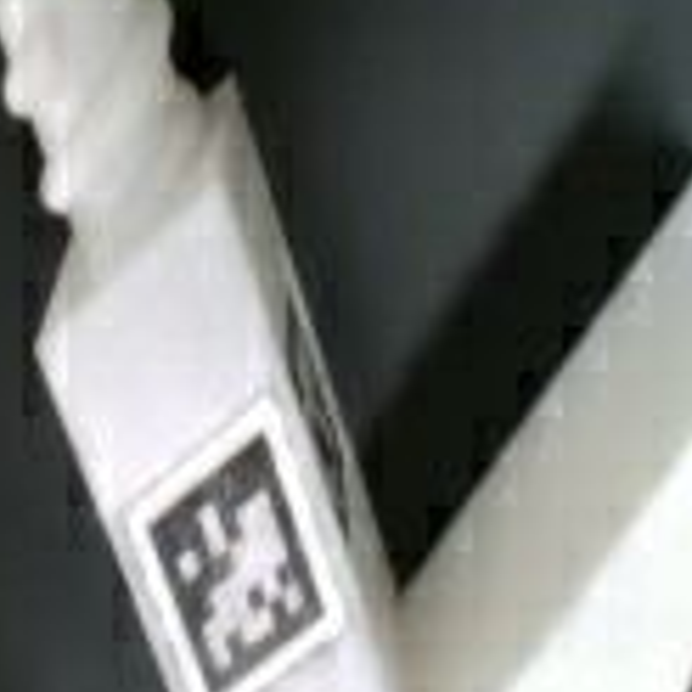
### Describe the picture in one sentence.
A white block-like part with black-and-white square markers on its sides and a thick screw-like thread on its end sits by another pale piece on a dark surface.

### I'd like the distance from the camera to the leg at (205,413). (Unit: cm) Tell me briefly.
Estimated at 12.4 cm.

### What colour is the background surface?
Dark grey

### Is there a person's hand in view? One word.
No

